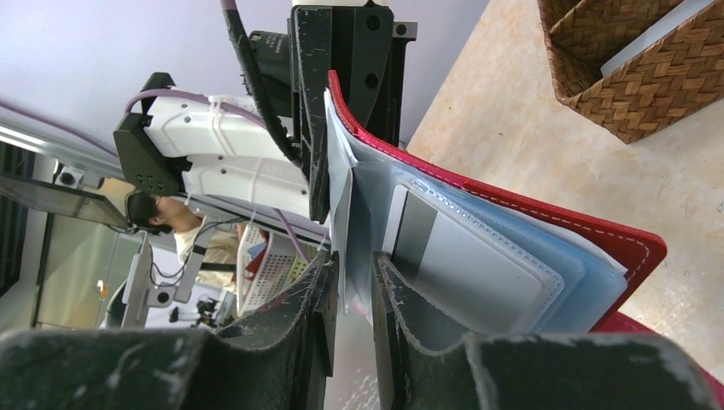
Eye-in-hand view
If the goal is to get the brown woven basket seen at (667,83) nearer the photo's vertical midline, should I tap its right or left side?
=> right
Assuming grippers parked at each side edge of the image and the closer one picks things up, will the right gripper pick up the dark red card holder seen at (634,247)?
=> yes
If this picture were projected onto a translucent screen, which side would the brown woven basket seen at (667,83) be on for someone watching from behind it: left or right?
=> left
